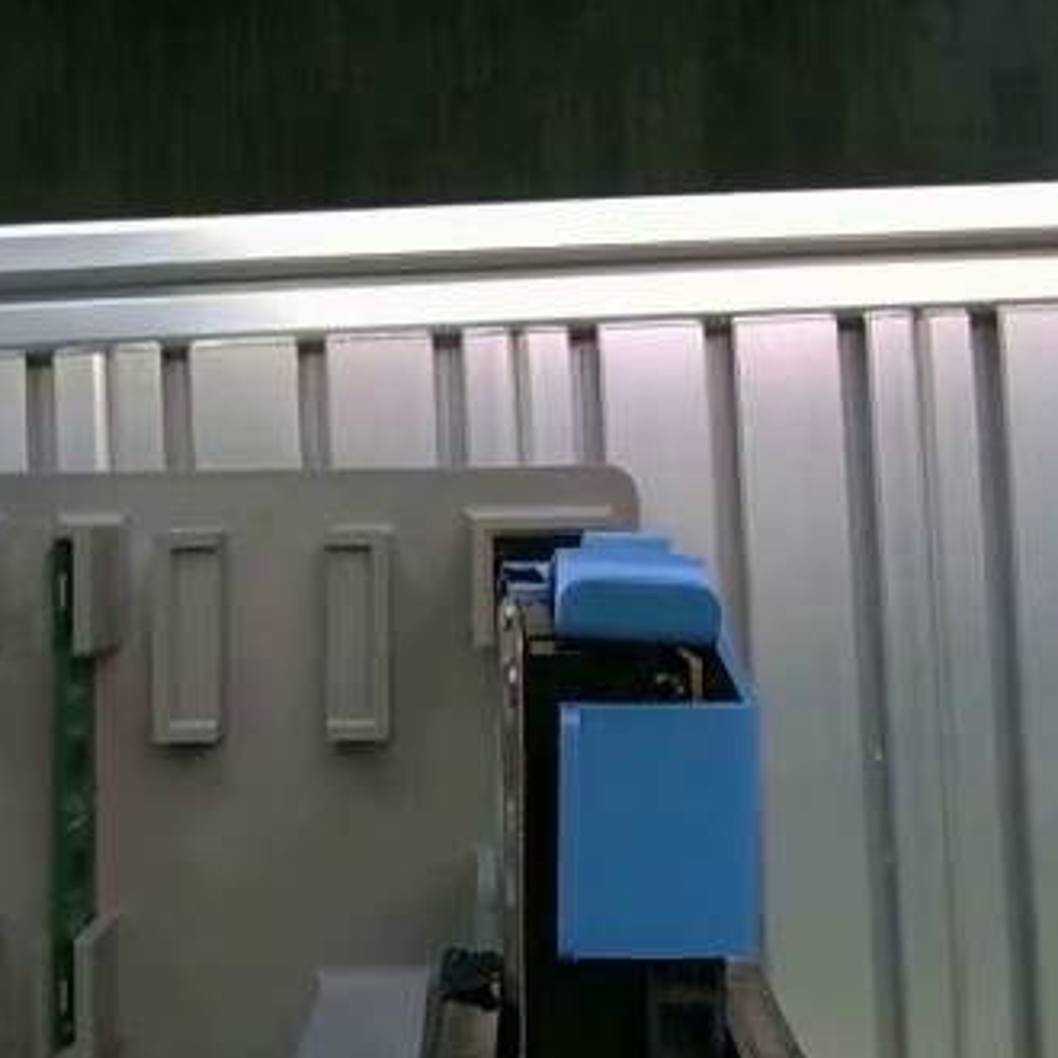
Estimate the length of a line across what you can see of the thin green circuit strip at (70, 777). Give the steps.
Actual size: about 13.3 cm
Endpoints: (70, 543), (70, 1046)
Size in pixels = 1046 - 543 = 503 px
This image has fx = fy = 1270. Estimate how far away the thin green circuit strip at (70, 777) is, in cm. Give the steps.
Depth = focal length * actual size / size in pixels = 1270 * 13.3 / 503 = 33.6 cm
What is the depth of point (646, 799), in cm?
11.7
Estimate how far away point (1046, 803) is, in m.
0.37
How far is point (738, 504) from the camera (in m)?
0.37
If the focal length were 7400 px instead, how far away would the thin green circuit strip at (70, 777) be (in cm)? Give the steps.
Depth = focal length * actual size / size in pixels = 7400 * 13.3 / 503 = 195.7 cm
